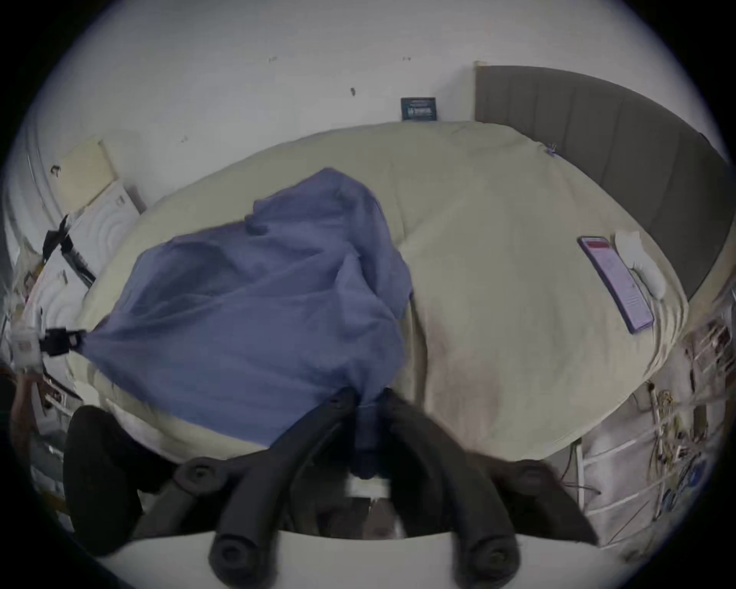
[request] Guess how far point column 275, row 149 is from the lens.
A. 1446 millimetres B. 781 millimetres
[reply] B
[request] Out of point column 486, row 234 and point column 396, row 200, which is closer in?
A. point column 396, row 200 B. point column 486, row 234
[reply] B
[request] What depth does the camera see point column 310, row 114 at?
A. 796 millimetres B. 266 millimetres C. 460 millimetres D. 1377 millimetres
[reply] A
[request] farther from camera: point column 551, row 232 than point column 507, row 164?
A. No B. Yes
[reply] A
